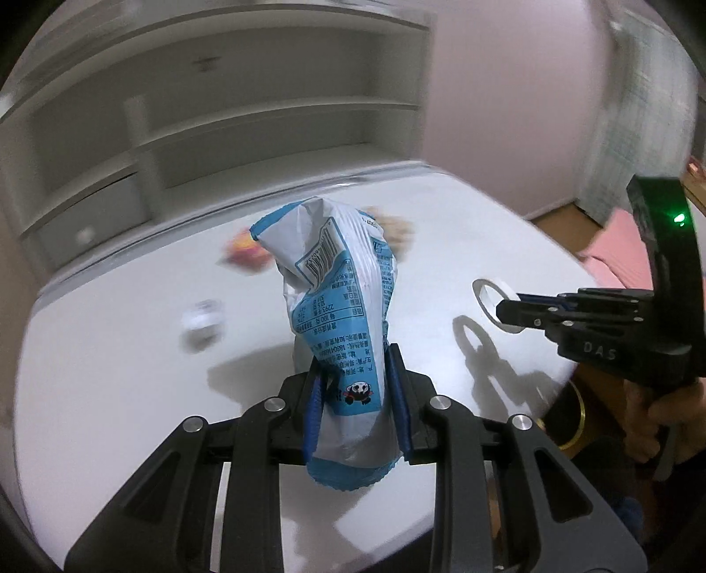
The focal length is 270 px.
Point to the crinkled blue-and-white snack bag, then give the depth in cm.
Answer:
[338,304], 9.6 cm

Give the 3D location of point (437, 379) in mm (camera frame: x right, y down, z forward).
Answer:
(62, 69, 184)

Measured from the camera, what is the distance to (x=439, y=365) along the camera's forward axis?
19.2cm

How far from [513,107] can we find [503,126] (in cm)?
10.9

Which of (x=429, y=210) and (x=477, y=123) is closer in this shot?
(x=429, y=210)

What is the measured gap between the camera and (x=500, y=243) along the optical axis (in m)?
0.313

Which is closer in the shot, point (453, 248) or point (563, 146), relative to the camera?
point (453, 248)

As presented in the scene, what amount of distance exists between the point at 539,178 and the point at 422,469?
69.58 inches

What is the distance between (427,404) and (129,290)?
31.0 centimetres

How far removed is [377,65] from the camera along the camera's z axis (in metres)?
0.448

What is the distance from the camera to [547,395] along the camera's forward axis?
168mm

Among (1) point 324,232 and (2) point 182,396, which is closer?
(1) point 324,232

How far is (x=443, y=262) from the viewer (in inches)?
10.94

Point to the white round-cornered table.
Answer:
(110, 397)

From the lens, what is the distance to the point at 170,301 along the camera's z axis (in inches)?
8.67

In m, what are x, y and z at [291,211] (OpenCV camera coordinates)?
(-0.027, -0.032, 0.113)

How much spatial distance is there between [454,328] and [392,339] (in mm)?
56

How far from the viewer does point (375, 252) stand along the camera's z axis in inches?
4.47

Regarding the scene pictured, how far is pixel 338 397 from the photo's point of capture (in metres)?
0.089
